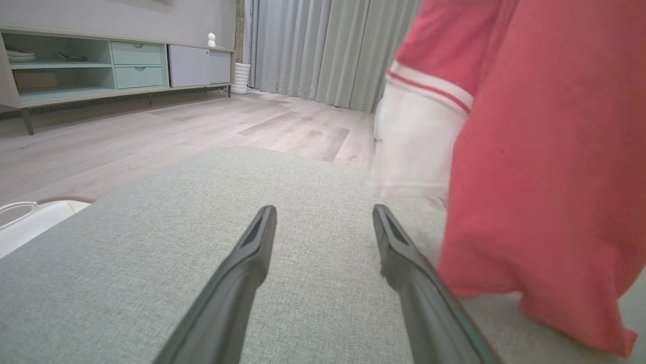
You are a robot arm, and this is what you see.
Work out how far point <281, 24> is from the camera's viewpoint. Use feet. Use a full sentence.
The camera is separated from point <281, 24> by 11.0 ft.
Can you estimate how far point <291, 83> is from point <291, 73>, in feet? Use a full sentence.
Point <291, 73> and point <291, 83> sit about 0.5 ft from each other.
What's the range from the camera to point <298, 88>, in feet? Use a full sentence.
Measured from the camera, point <298, 88> is 12.0 ft away.
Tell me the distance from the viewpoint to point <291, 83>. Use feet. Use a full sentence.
The estimated depth of point <291, 83> from the camera is 12.0 ft.
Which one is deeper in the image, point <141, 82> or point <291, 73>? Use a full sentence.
Out of point <291, 73> and point <141, 82>, the one further from the camera is point <291, 73>.
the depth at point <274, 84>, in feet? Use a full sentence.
The estimated depth of point <274, 84> from the camera is 12.1 ft.
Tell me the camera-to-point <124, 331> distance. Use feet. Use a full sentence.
The camera sees point <124, 331> at a depth of 0.5 ft.
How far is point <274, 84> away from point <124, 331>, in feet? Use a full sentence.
Point <274, 84> and point <124, 331> sit about 13.0 ft from each other.
